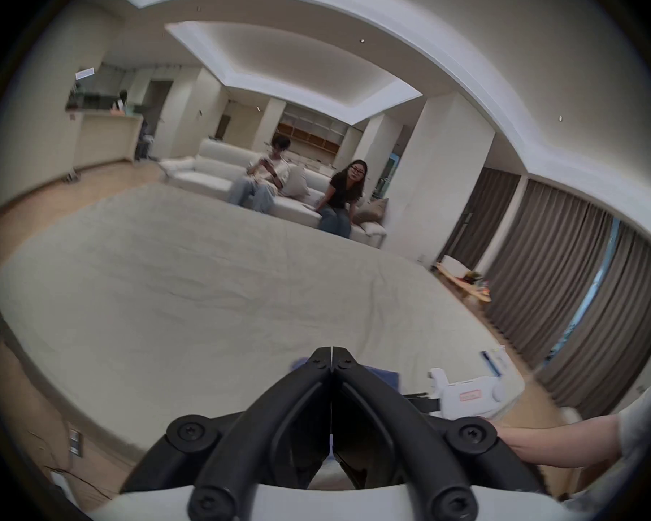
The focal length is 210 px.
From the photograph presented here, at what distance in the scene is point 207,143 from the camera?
2042 mm

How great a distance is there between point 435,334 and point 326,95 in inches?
210.06

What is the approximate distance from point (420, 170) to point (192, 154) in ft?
18.44

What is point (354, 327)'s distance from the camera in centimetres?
52.9

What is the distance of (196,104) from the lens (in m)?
3.27

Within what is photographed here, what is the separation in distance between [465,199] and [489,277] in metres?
1.59

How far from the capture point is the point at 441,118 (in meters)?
1.67

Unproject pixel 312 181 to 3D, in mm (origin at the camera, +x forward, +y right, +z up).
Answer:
(2454, -163, 994)

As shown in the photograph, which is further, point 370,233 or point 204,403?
point 370,233

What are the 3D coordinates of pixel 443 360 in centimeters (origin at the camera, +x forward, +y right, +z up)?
(52.2, 36.7, -31.6)

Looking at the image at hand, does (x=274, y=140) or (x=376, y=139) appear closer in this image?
(x=274, y=140)

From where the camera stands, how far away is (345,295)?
2.151 ft

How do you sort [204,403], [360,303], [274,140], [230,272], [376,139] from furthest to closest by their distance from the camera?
[376,139] > [274,140] > [360,303] > [230,272] > [204,403]

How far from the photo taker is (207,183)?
5.838 feet

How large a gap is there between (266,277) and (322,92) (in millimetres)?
5095

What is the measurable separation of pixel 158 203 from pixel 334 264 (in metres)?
0.83

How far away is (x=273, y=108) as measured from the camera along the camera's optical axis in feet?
14.66

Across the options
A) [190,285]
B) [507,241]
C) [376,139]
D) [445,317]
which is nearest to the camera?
[190,285]

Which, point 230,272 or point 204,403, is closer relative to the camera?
point 204,403

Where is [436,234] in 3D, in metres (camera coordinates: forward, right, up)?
(2.244, 1.350, 0.318)

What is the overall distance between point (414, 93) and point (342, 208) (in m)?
2.09

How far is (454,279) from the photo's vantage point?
183.8cm

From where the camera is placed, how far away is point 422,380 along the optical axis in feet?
1.41
